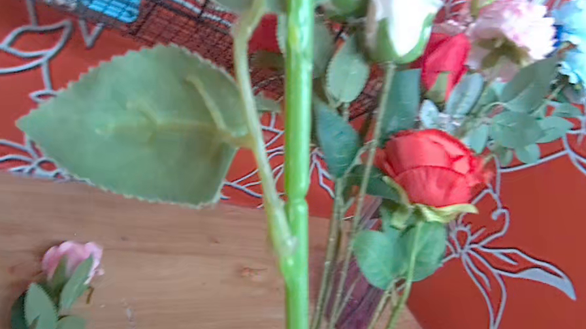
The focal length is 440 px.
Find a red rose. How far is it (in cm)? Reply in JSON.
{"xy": [424, 160], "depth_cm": 31.4}
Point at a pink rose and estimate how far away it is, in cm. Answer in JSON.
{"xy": [67, 255], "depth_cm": 48.2}
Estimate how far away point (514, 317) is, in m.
0.807
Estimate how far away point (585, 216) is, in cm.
74.5
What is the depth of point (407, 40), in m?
0.273
